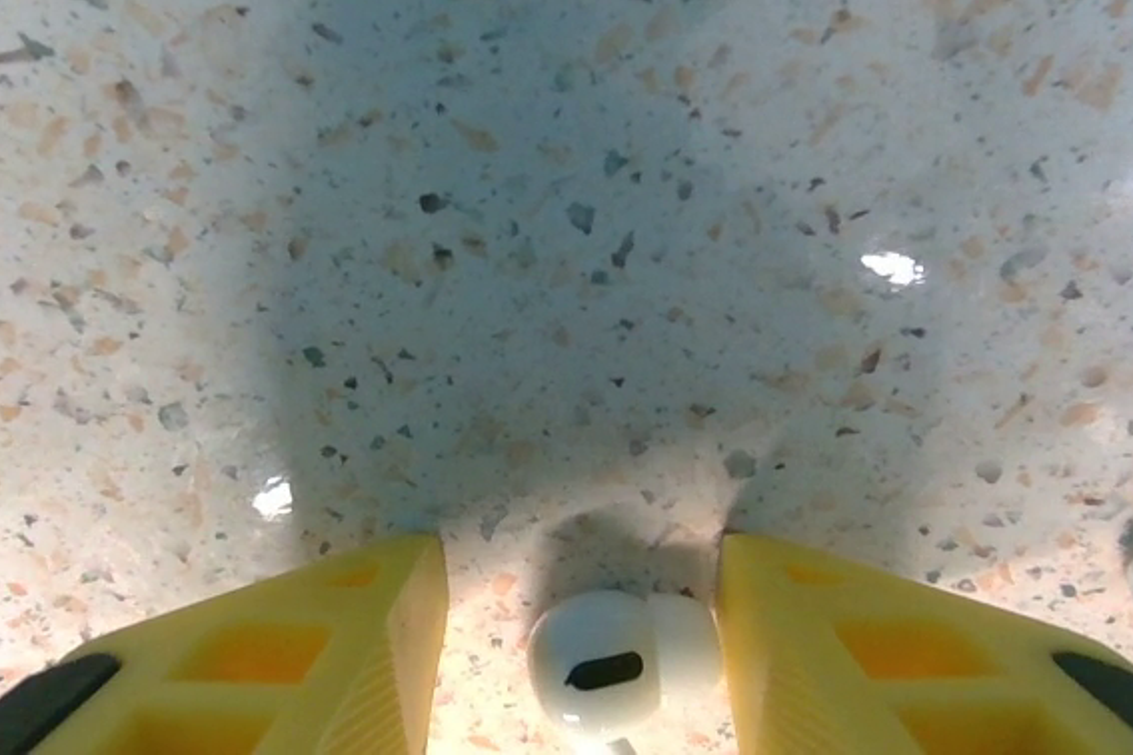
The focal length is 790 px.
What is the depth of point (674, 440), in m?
0.085
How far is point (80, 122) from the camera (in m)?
0.071
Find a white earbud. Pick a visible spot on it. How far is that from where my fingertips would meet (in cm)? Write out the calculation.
Where the fingertips would meet: pixel (578, 574), depth ≈ 9.3 cm
White earbud: pixel (614, 666), depth ≈ 8.4 cm
Ahead = object depth − fingertip depth = 8.4 − 9.3 = -0.9 cm
Right of the fingertips ≈ 0.4 cm
Down from the fingertips ≈ 0.7 cm
Distance = √(ahead² + right² + down²) = √((-0.9)² + 0.4² + 0.7²) = 1.2 cm
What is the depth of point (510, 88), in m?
0.070
